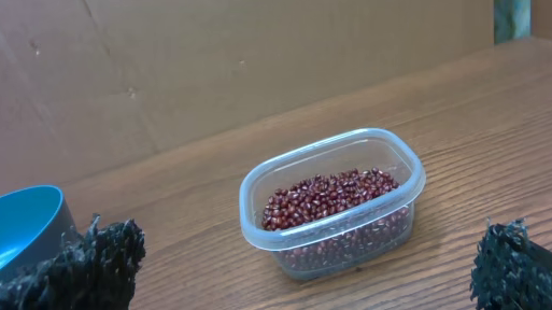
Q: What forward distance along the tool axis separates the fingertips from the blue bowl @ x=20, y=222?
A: Approximately 0.217 metres
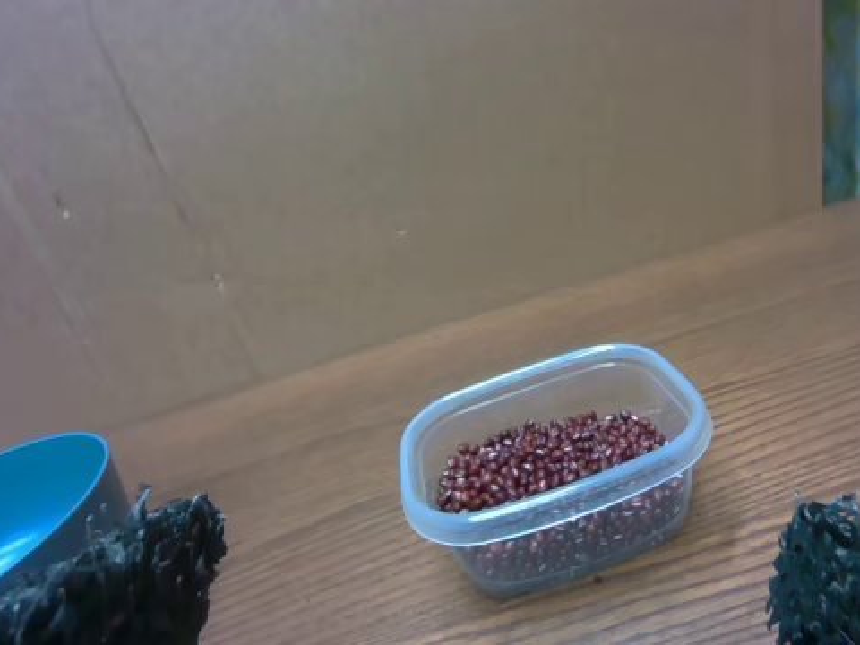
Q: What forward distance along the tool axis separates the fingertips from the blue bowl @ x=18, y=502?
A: Approximately 0.218 metres
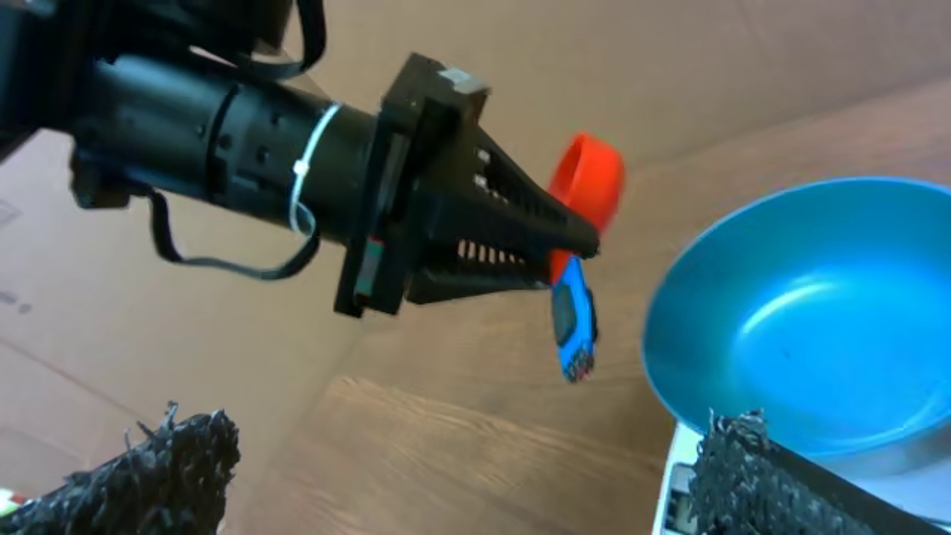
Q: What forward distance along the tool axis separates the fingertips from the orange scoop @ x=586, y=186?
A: Approximately 0.152 metres
